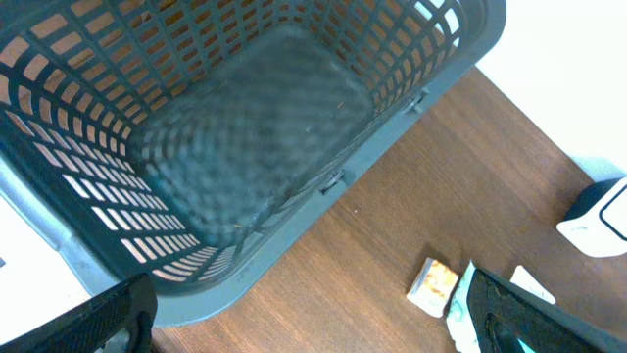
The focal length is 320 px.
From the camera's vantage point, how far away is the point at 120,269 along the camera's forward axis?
21.0 cm

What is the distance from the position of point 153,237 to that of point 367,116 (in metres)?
0.372

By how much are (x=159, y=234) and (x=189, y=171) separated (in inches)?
6.82

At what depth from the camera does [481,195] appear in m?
0.571

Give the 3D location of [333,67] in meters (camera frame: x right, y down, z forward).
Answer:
(0.032, -0.188, 0.542)

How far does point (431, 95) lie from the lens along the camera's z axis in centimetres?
26.7

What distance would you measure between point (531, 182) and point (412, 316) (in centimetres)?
34.0

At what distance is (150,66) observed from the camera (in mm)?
396

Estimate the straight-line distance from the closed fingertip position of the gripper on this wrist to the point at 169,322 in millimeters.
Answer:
149

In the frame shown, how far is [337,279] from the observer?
0.498 m

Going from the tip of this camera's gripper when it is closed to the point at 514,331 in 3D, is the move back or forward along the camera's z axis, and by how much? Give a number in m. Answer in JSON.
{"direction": "back", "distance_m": 0.021}

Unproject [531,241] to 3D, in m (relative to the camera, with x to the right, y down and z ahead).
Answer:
(0.390, 0.115, 0.566)

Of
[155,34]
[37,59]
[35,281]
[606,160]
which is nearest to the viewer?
[37,59]

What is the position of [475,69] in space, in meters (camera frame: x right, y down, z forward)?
(0.322, -0.216, 0.631)

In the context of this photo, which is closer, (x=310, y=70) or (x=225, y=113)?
(x=225, y=113)

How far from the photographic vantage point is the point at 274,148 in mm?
498

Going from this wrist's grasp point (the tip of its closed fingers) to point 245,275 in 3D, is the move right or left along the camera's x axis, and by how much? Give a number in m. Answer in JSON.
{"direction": "left", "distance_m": 0.045}

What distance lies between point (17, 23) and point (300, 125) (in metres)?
0.339

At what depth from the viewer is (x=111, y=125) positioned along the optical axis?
41.2 centimetres

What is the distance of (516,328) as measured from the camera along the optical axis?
0.239 ft

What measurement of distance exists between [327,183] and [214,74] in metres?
0.358

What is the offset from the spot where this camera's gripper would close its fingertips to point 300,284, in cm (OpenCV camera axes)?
(-2.1, 13.1, 39.3)

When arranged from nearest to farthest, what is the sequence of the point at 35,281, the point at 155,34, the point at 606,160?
the point at 155,34
the point at 35,281
the point at 606,160

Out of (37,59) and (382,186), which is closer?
(37,59)

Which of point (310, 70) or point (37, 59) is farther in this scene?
point (310, 70)

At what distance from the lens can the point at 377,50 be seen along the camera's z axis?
1.519 ft

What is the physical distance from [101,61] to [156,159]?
16.1 centimetres
